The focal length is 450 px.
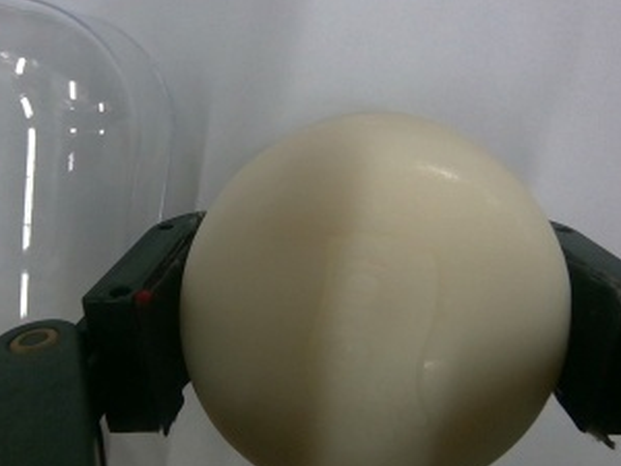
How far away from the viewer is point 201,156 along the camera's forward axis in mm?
111

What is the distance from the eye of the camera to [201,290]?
7.5cm

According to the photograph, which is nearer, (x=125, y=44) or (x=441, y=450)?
(x=441, y=450)

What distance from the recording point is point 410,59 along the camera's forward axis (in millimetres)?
103

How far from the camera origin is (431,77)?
0.340 feet

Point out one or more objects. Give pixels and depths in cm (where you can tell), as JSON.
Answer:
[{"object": "clear plastic container", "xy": [3, 168]}, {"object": "smooth cream-white ball", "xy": [375, 297], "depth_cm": 6.8}]

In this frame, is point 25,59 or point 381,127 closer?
point 381,127

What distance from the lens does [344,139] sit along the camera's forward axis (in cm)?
7.0

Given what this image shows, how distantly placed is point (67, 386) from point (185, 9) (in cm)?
8.2

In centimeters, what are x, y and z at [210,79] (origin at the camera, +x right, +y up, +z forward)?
(-2.4, 3.6, 10.5)

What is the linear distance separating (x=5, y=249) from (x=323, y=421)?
3.88 inches

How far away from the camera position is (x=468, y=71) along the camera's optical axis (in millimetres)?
103

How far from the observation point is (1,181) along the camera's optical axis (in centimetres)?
11.4

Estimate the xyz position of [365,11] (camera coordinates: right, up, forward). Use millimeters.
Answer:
(12, 50, 100)

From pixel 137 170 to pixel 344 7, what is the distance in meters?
0.063

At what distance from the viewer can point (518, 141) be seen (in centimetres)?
10.7

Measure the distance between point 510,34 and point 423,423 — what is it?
0.085 m

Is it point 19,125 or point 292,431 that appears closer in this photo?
point 292,431
